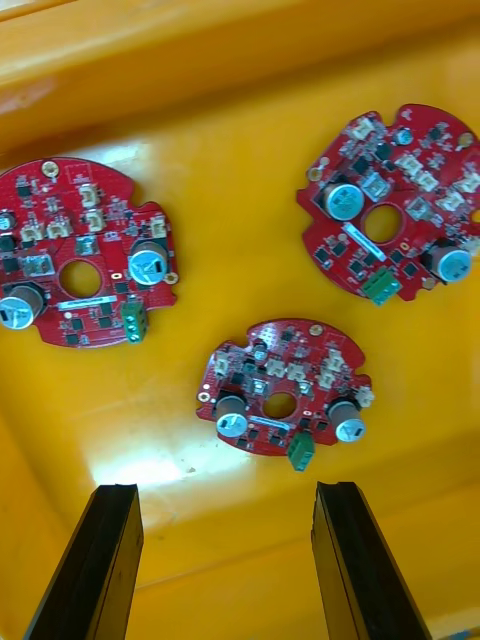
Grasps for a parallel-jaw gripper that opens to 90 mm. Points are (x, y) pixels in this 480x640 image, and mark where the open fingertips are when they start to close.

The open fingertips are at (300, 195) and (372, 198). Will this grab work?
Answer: Yes

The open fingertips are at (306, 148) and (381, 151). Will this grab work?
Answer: No

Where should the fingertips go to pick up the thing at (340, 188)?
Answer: [[318, 236], [357, 158]]

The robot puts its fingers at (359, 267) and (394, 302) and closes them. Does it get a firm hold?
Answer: Yes

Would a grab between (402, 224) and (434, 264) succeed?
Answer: No

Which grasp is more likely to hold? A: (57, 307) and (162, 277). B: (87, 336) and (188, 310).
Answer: B

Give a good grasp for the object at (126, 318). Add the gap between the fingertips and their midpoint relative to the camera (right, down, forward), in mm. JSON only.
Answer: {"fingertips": [[103, 323], [167, 315]], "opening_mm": 31, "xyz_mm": [-47, 5, 193]}

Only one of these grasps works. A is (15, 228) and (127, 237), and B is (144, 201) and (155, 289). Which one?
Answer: B

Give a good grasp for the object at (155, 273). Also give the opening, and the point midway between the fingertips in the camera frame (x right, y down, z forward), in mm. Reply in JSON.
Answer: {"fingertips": [[105, 251], [193, 244]], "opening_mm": 40, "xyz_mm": [-36, -28, 178]}

